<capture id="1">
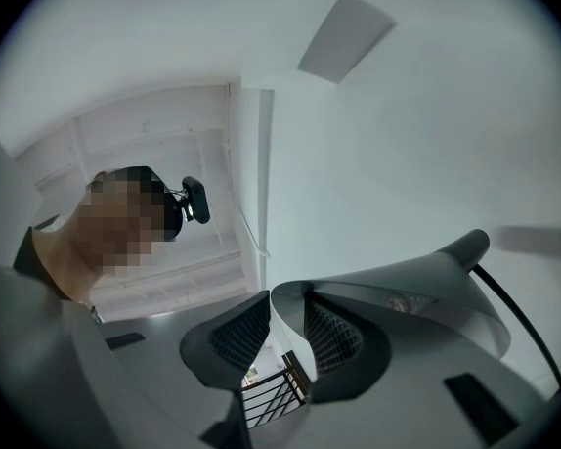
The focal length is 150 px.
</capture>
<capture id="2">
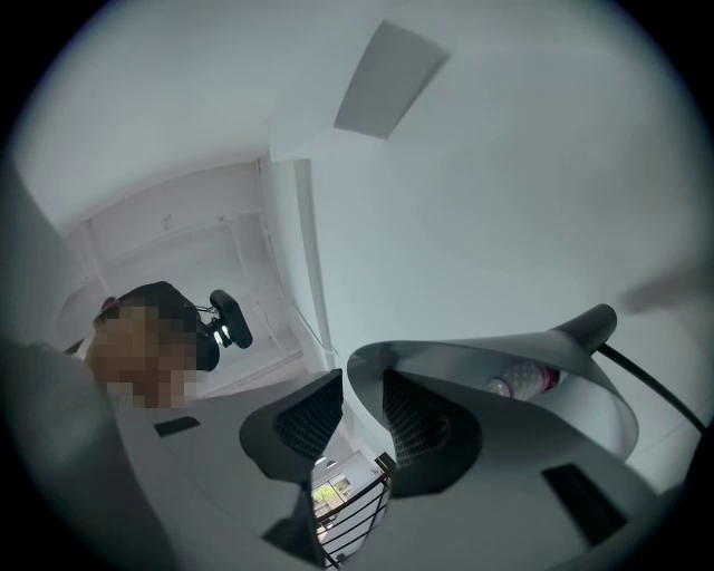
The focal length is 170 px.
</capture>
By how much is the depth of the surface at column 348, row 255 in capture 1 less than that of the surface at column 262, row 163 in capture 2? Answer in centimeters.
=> 53.3 cm.
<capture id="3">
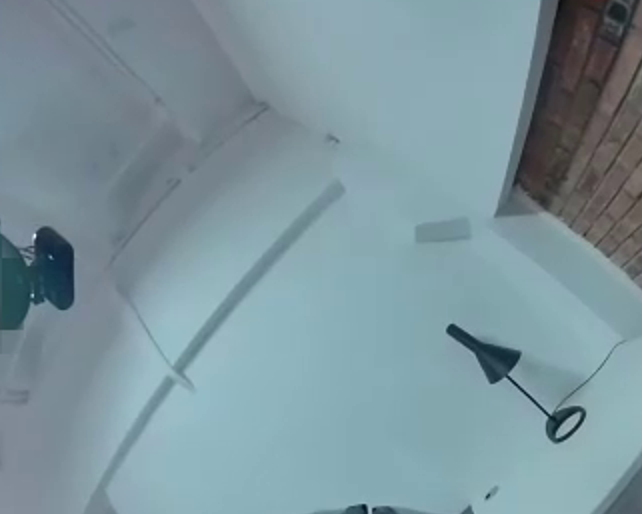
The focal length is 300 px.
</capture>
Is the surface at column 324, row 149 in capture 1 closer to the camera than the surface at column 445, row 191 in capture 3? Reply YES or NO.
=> YES.
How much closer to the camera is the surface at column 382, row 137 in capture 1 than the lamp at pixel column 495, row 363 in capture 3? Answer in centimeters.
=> 47.1 cm.
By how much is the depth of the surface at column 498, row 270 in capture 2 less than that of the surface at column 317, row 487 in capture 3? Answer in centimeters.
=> 66.9 cm.
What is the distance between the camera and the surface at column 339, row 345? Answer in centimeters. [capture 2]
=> 105.2 cm.
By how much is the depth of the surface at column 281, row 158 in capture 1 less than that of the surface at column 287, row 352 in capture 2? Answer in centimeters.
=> 188.5 cm.
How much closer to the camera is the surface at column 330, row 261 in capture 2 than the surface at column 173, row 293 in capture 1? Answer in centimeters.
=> 216.9 cm.
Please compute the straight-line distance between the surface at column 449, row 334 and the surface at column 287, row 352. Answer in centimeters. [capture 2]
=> 281.9 cm.
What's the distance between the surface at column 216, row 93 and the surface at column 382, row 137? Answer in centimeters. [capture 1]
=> 160.5 cm.
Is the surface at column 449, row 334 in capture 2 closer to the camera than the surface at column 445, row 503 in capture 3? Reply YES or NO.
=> YES.
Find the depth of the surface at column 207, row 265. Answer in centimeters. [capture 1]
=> 290.4 cm.
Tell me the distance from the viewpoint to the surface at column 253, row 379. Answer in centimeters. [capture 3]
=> 120.5 cm.
